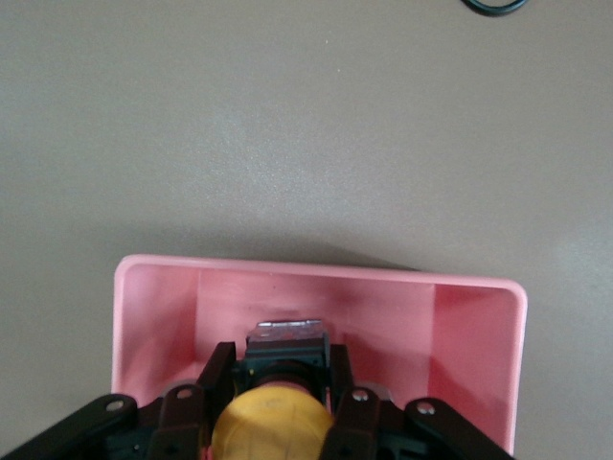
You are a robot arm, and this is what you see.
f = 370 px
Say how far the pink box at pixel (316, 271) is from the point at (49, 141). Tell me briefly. 16.7 cm or so.
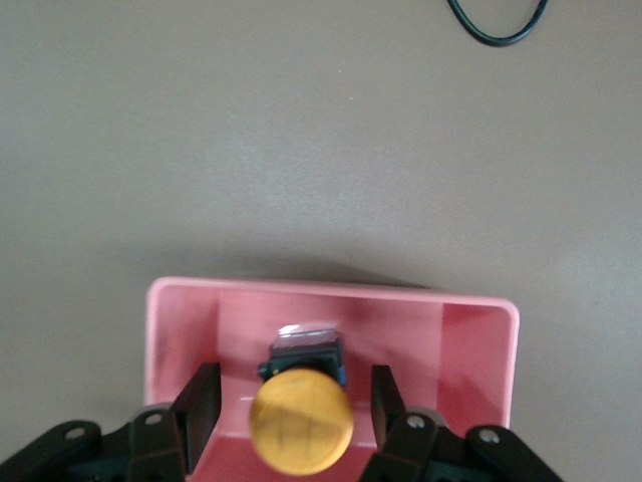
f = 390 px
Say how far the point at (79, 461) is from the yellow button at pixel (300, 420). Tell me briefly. 6.8 cm or so.
